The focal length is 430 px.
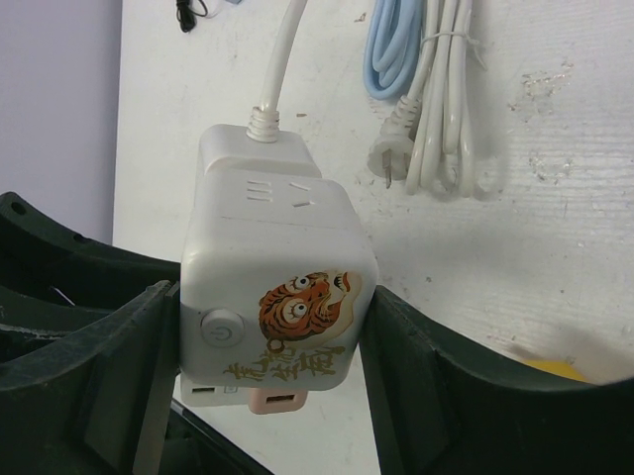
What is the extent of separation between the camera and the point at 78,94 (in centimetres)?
62.0

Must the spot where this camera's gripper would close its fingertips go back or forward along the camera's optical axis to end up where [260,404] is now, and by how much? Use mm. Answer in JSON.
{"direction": "forward", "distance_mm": 28}

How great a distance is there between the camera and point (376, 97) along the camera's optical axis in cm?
32.0

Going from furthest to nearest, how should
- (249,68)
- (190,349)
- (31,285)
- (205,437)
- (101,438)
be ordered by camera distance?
(205,437) → (249,68) → (31,285) → (190,349) → (101,438)

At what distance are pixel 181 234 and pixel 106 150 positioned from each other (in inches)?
10.19

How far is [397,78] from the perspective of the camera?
299 millimetres

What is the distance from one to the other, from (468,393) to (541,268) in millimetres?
228

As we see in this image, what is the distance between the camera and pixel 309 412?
0.389 m

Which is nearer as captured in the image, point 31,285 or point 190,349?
point 190,349

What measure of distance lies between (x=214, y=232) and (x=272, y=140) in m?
0.078

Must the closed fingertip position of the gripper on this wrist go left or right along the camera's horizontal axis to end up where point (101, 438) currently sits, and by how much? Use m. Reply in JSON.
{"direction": "left", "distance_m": 0.023}

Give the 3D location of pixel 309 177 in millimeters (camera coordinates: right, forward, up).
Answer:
(-3, 155, 21)

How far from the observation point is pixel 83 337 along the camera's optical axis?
0.088 m

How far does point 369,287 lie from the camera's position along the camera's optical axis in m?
0.124

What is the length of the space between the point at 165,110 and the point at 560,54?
44.9 cm

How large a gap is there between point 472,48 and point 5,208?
28.9 cm

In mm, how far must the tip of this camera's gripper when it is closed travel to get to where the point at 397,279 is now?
195

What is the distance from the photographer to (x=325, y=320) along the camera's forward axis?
0.409ft

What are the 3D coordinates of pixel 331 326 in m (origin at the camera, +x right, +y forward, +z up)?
(0.004, 0.126, -0.026)

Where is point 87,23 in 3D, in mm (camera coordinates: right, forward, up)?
(-347, 617, 325)

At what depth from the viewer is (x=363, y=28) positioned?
34.4 centimetres

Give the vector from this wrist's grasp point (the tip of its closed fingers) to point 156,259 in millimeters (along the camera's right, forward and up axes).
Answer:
(-71, 78, 6)

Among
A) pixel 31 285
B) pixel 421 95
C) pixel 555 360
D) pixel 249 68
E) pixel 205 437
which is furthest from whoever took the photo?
pixel 205 437

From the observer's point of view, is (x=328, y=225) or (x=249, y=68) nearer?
(x=328, y=225)

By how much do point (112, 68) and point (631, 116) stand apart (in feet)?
2.215

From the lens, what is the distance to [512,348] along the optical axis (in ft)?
0.907

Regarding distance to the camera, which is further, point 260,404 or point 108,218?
point 108,218
